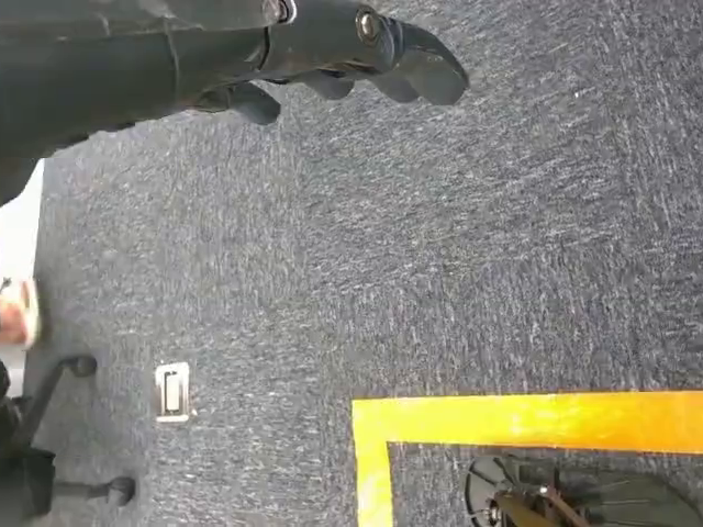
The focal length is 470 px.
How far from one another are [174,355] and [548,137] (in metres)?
0.918

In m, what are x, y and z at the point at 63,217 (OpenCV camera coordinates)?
(-0.990, -0.157, 1.609)

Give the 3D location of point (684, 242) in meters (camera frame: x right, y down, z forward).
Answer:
(0.343, -0.022, 0.478)

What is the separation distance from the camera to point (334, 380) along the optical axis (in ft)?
2.527

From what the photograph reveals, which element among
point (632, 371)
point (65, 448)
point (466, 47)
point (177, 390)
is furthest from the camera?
point (65, 448)

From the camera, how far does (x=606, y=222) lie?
1.727 ft

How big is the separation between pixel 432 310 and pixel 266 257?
0.381m

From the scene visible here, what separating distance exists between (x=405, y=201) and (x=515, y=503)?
0.417 metres

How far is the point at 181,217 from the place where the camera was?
44.39 inches

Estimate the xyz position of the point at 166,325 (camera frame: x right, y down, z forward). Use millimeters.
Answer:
(-448, 150, 1137)

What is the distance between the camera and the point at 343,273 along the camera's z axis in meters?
0.776

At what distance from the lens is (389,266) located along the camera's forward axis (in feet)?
2.346

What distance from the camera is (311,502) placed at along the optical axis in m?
0.783

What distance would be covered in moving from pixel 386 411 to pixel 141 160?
0.990 m

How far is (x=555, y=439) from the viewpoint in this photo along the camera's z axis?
537 millimetres

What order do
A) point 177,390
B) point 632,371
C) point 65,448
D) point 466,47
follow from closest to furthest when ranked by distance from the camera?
point 632,371 < point 466,47 < point 177,390 < point 65,448

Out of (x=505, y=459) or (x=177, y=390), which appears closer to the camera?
(x=505, y=459)

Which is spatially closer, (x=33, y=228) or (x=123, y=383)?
(x=123, y=383)

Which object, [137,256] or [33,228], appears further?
[33,228]

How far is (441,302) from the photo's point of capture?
25.68 inches

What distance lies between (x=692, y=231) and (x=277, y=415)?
0.688 meters

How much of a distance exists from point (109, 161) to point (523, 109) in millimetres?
1253

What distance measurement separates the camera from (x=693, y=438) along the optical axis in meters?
0.455
